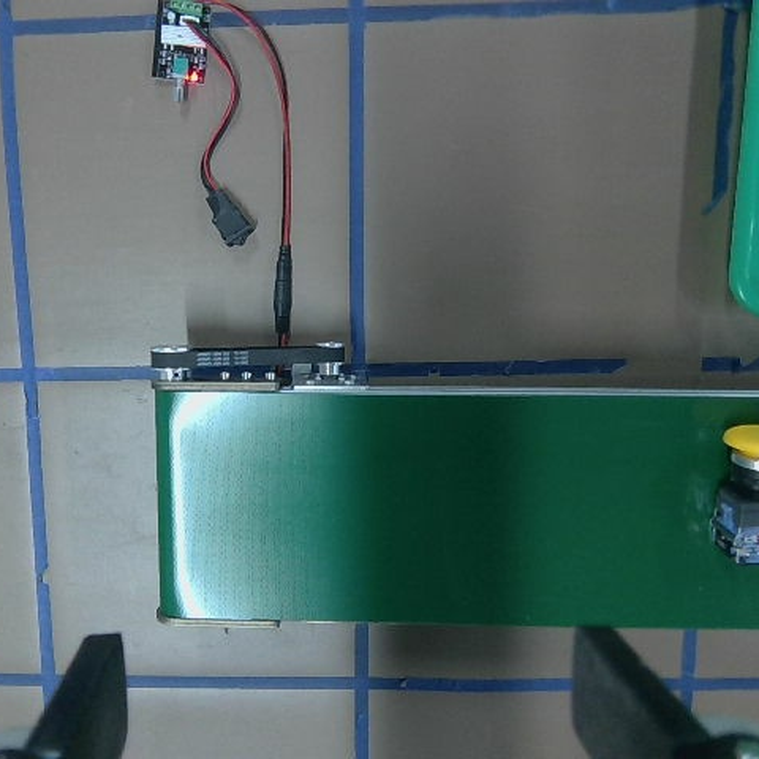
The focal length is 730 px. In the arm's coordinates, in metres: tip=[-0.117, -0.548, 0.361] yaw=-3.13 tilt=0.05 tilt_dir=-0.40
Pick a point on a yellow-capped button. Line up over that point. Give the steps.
Yellow-capped button: at (758, 441)
Going straight down, the gripper lands at: (329, 429)
Offset right in the image ≈ 0.254 m
Offset up in the image ≈ -0.008 m
Image right, in the arm's axes = (cos(yaw), sin(yaw)) = (cos(-3.13), sin(-3.13)) = (-1.000, -0.012)
Image up, in the arm's axes = (-sin(yaw), cos(yaw)) = (0.012, -1.000)
Move = offset right × image right + offset up × image up = 0.254 × (-1.000, -0.012) + (-0.008) × (0.012, -1.000) = (-0.254, 0.005) m
New position = tip + move = (-0.117, -0.548) + (-0.254, 0.005) = (-0.371, -0.543) m
Length of the move = √((-0.254)² + 0.005²) = 0.254 m
Lined up to begin with (within 0.02 m)? 0.254 ≥ 0.02, so no
